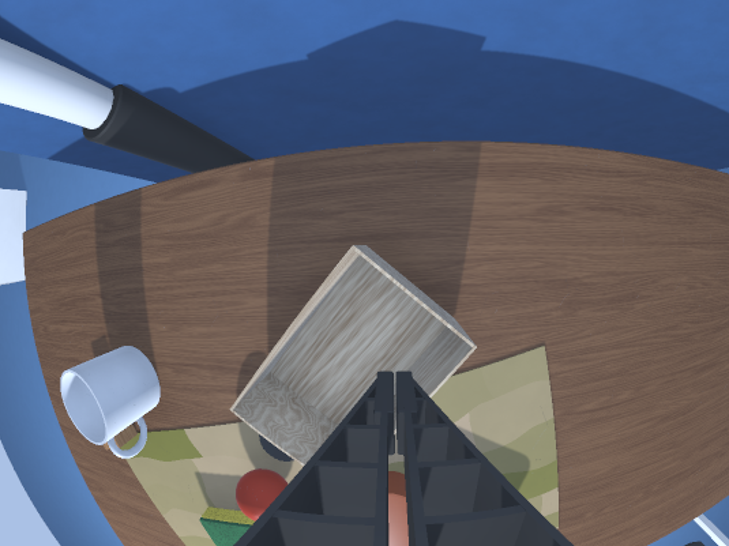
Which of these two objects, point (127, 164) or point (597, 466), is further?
point (127, 164)

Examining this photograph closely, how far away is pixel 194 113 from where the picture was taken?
0.442 metres

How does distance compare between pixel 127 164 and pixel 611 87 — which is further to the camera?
pixel 127 164

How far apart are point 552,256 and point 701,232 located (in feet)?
0.826

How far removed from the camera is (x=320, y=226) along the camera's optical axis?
0.302 meters

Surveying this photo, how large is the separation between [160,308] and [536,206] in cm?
42.2

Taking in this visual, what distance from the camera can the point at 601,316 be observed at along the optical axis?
280mm

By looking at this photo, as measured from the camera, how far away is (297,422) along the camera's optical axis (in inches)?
10.69

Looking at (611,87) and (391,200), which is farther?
(611,87)

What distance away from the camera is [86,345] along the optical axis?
0.351 metres

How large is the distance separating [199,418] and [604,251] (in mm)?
501

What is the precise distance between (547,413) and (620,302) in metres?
0.149

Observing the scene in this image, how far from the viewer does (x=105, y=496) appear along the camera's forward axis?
0.389 m

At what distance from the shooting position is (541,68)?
34.4 centimetres

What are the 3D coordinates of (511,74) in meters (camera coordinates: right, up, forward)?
(0.204, 0.291, 0.374)

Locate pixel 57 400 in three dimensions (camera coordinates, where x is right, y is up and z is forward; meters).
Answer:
(-0.575, -0.224, 0.377)

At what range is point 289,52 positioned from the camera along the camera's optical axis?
0.324 metres
